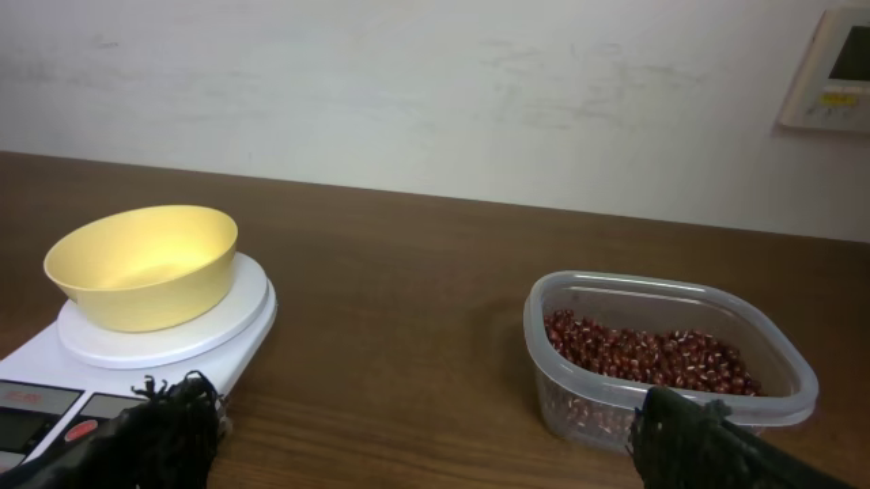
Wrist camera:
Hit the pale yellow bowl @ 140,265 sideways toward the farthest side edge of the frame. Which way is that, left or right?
right
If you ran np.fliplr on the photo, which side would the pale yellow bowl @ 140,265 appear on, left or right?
right
